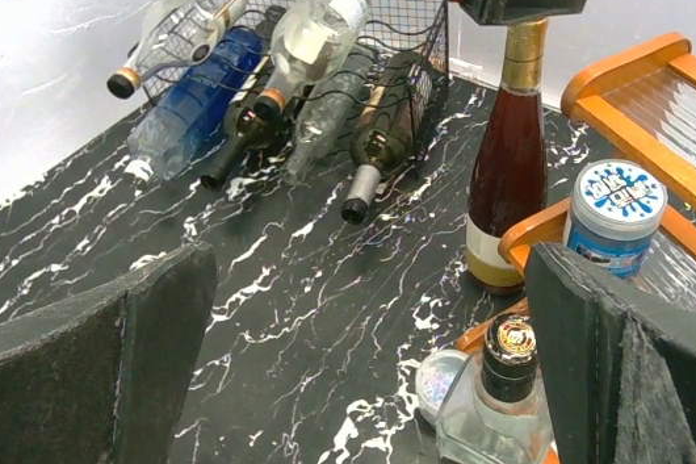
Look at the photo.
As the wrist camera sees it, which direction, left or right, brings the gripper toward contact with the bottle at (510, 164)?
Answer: right
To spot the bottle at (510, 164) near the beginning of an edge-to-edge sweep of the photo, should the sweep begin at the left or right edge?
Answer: right
